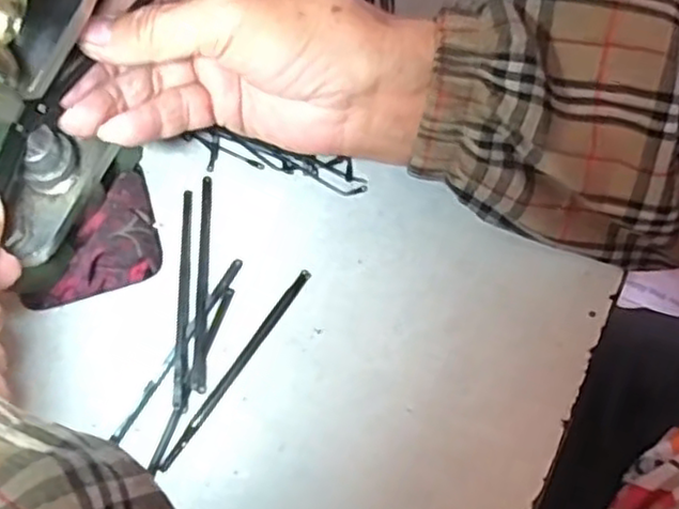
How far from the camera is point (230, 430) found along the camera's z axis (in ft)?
0.963

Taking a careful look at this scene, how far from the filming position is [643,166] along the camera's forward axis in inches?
10.47

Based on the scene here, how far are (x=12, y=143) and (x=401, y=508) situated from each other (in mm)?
201

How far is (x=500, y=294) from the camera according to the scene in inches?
12.30

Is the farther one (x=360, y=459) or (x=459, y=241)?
(x=459, y=241)

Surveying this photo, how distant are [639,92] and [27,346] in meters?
0.262

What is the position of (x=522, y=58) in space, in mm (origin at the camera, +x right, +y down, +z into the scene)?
(65, -69, 257)

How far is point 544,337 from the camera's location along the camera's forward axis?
0.306 metres

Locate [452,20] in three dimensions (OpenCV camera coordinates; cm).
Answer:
(4.2, -8.6, 26.9)

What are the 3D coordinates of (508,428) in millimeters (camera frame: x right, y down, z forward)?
(68, 70, 292)

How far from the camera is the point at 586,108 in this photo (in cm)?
27.0

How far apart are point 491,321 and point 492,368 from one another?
2.0 cm

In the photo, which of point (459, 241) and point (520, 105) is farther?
point (459, 241)

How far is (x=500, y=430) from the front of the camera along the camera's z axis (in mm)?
292

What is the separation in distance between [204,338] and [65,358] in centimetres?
5.9

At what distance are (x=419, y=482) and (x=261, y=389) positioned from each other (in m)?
0.073

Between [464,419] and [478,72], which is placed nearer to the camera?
[478,72]

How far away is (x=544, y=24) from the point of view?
0.878ft

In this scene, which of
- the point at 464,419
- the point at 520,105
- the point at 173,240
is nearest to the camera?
the point at 520,105

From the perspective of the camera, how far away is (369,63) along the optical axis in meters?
0.265

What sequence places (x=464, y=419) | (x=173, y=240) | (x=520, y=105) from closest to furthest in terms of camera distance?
1. (x=520, y=105)
2. (x=464, y=419)
3. (x=173, y=240)

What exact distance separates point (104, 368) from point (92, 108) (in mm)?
108

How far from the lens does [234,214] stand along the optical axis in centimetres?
33.0
